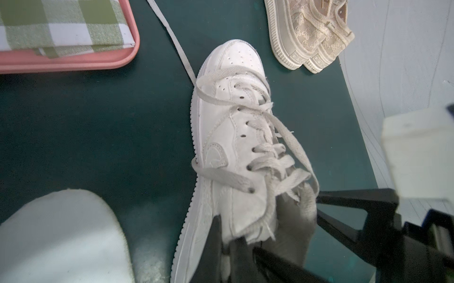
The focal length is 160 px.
- State whether the gripper appears to the left or right of the white insole at [61, 235] in the photo.
- Right
- Looking at this wrist camera image, in which direction, left or right, would the pink tray at [73, 63] have to be shifted to sit in line with the gripper?
- Right
- Looking at this image, if the gripper moves 0.035 m forward, will the fingertips travel beyond the pink tray at [73, 63]?
- No
- Answer down or up: on screen, which way is the white insole at [61, 235] from the pink tray at [73, 63]?
- Down
